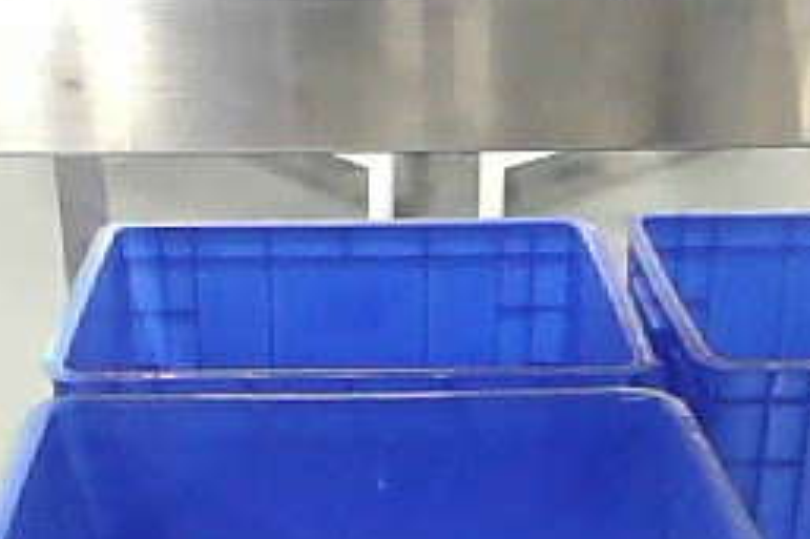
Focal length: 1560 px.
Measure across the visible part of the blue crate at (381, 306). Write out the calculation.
Physical span: about 42.8 cm
Edge pixels: (67, 310), (621, 304)
Span in pixels = sqrt((621 - 67)^2 + (310 - 304)^2) = 554 px
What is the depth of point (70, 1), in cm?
53.9
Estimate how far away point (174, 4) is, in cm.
54.0
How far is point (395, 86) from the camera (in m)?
0.55
